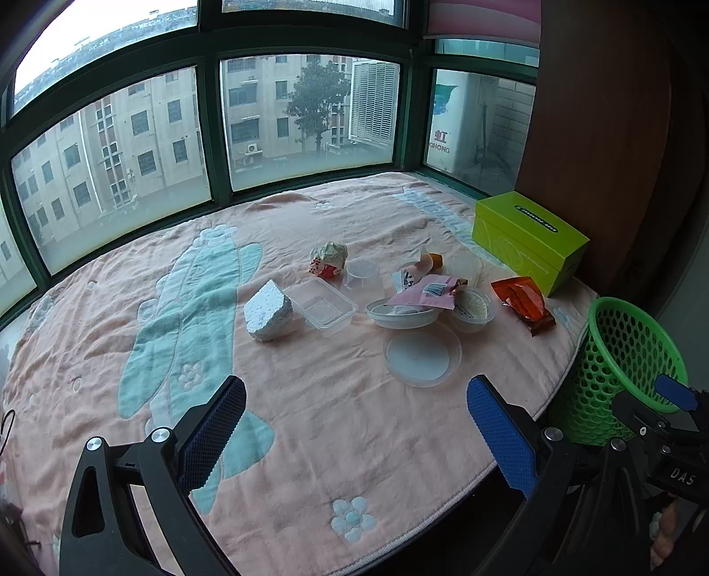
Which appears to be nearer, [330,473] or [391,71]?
[330,473]

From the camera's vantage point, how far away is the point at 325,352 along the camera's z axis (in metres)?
0.310

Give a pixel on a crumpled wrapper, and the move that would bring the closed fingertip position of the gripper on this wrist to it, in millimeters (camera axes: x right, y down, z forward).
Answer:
[328, 259], offset (-34, -92, 241)

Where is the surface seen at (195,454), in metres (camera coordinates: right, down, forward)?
(-0.048, 0.046, 0.063)

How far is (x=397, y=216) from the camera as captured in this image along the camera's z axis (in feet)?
1.886

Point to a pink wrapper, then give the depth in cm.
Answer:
[434, 294], 30.1 cm

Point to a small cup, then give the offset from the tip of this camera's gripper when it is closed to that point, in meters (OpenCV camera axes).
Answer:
[473,305], offset (0.158, -0.030, 0.206)

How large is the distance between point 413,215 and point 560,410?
0.512 metres

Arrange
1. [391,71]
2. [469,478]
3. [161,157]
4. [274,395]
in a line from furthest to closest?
[391,71] > [161,157] > [274,395] > [469,478]

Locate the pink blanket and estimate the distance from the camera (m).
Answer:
(310, 398), 0.266 m

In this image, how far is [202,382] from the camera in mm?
270

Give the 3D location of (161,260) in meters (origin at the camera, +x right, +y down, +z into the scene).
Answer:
(-0.389, -0.082, 0.448)

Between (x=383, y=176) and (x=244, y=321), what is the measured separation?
652 mm

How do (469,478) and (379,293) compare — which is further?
(379,293)

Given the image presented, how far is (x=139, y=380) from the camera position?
0.258 metres

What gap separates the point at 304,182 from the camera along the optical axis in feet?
2.368

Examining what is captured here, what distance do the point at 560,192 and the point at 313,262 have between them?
1.666 feet

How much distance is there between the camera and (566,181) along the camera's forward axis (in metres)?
0.383

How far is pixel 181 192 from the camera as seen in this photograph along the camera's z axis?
0.557m

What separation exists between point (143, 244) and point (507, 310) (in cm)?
75.0

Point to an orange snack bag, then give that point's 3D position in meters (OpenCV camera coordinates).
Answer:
(523, 304), at (0.242, 0.004, 0.336)

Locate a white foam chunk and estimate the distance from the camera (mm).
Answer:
(267, 313), 311 mm

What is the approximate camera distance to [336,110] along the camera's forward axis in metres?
0.651
